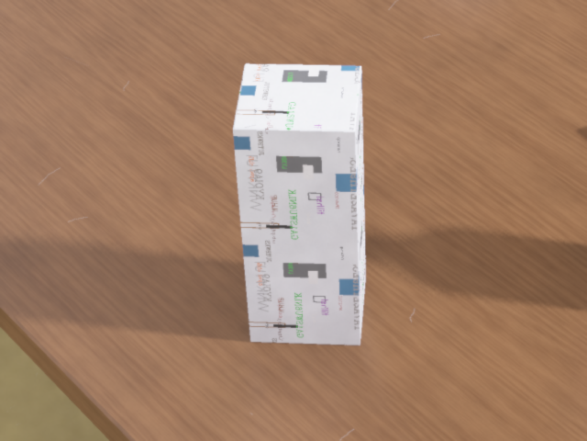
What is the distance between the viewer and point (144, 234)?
1268 millimetres

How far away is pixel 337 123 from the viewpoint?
3.448 ft

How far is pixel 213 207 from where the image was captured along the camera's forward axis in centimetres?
128.8

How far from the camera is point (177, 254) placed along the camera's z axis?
4.100 ft

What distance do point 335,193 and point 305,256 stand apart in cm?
6.0

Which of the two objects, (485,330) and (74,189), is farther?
(74,189)

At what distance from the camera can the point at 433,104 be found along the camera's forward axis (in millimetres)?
1374

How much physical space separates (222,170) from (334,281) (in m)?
0.22

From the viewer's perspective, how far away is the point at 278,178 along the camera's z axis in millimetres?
1076

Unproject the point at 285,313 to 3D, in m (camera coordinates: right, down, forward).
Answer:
(-0.005, 0.064, 1.155)

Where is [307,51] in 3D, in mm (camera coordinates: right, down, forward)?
(12, -144, 1436)

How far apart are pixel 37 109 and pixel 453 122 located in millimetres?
344

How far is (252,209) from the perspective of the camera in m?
1.09

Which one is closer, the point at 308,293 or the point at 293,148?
the point at 293,148

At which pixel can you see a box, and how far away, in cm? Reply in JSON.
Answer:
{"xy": [302, 201], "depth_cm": 108.7}

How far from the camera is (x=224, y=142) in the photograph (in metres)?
1.35

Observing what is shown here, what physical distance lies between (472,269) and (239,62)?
1.052 feet

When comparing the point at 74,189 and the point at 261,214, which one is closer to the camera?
the point at 261,214
